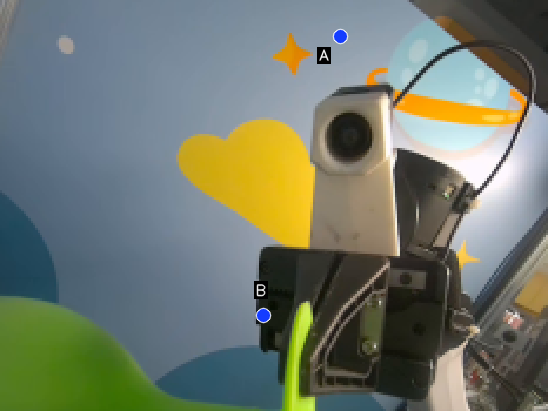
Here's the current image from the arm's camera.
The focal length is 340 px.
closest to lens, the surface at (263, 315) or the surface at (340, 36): the surface at (263, 315)
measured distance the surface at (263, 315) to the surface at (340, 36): 56.6 centimetres
